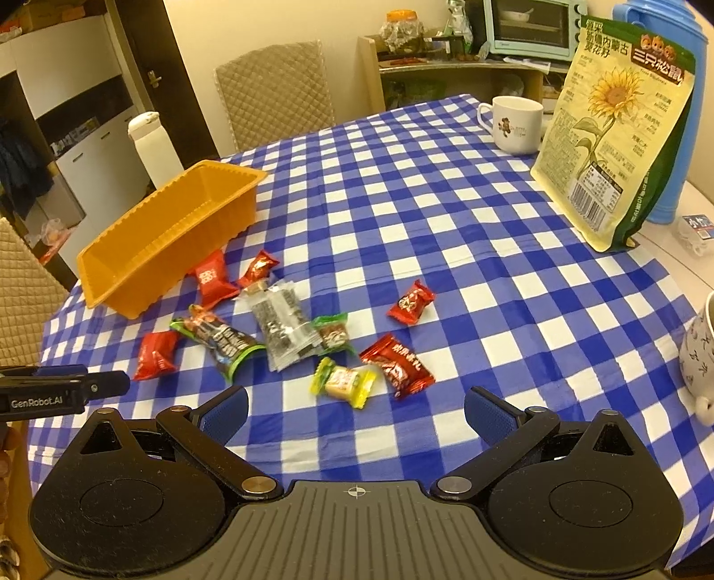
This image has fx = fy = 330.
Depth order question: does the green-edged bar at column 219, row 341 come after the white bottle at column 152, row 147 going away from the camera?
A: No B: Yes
A: No
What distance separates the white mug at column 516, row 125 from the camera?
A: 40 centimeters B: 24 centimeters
A: 40 centimeters
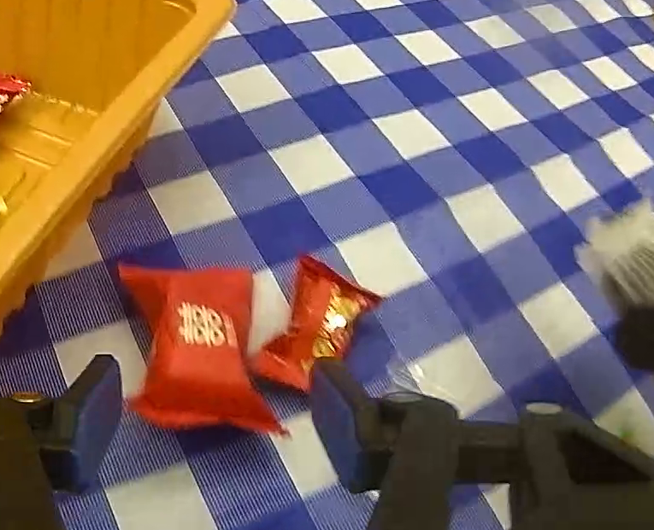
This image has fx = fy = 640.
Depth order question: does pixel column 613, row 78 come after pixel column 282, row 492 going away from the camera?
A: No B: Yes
B: Yes
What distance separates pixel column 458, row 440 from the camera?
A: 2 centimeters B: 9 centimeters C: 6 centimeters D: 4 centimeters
B: 9 centimeters
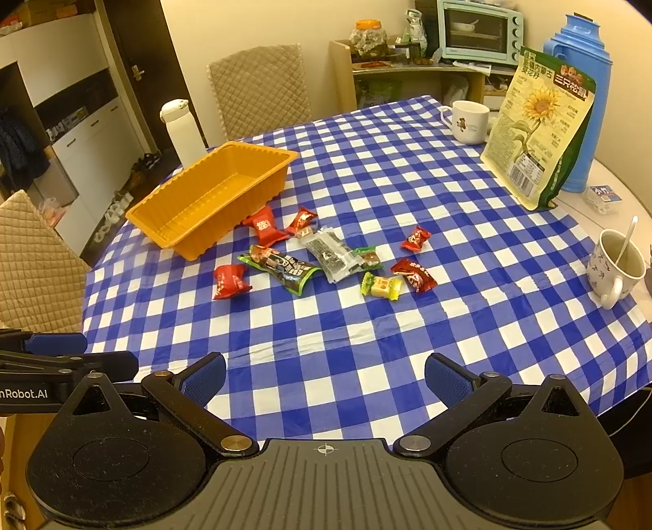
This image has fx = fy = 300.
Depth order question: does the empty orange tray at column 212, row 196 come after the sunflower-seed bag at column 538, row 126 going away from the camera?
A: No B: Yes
B: Yes
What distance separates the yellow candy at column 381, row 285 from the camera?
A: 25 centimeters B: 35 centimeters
B: 35 centimeters
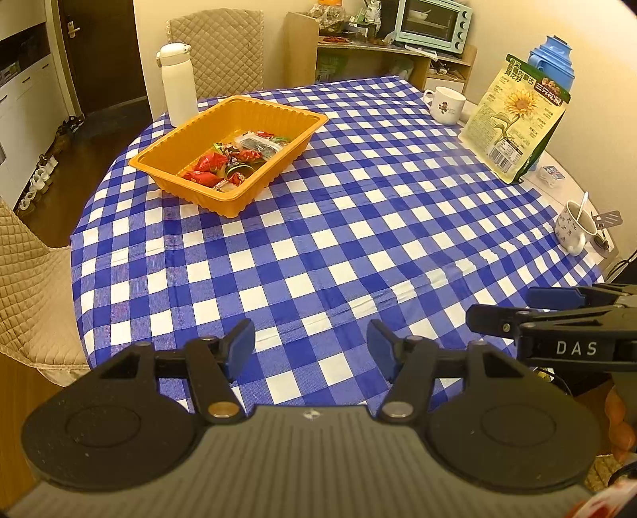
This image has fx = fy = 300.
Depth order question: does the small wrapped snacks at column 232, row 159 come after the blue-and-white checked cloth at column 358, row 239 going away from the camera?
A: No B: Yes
B: Yes
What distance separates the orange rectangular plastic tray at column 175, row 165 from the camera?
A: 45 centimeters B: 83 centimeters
A: 45 centimeters
